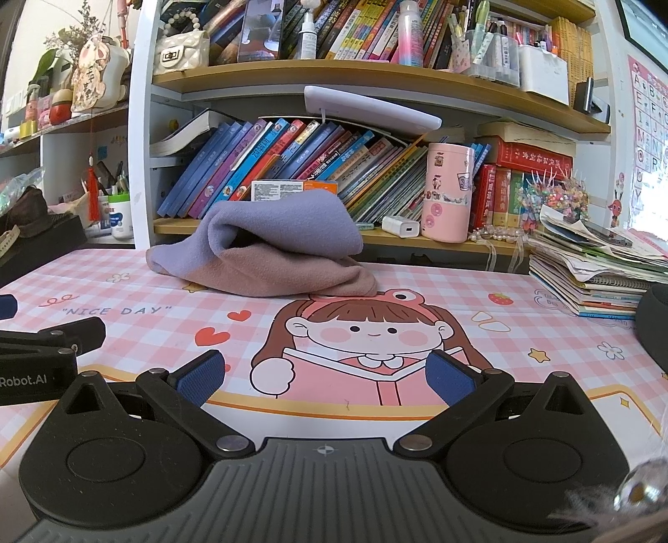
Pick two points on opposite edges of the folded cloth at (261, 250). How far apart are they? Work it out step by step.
Real span ≈ 10.7 cm
Endpoints: (261, 201), (262, 297)
Apparent span = √((262 − 261)² + (297 − 201)²) = 96 px
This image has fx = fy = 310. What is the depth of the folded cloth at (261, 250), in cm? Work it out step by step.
Distance from the camera = focal length × real span / apparent span = 310 × 10.7 / 96 = 34.6 cm
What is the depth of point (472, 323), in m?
0.317
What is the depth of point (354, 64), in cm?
41.1
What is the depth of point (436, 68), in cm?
47.4
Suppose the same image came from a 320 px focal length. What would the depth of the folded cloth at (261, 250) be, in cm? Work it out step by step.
Distance from the camera = focal length × real span / apparent span = 320 × 10.7 / 96 = 35.7 cm
